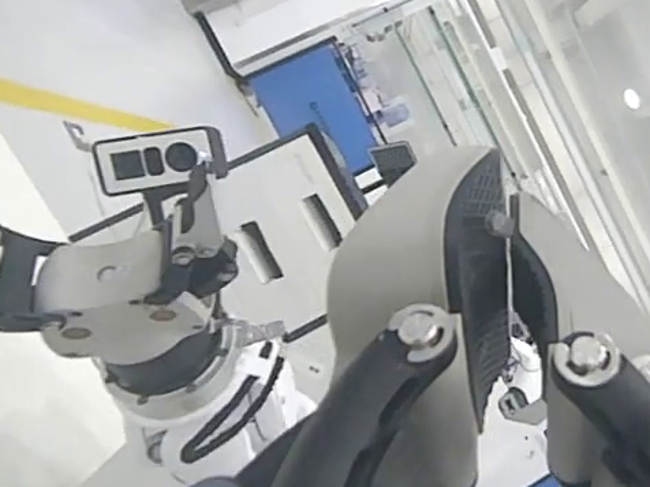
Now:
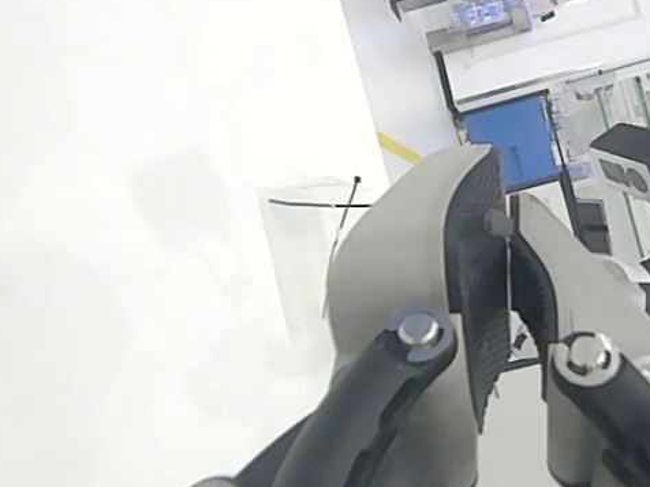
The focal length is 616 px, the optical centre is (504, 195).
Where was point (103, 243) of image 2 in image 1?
out of view
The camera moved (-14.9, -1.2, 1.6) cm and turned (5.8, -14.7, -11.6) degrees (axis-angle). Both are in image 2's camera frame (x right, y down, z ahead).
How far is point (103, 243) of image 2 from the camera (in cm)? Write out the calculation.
Same point in image 1: out of view, so can't triangulate
Depth ≈ 23.6 cm
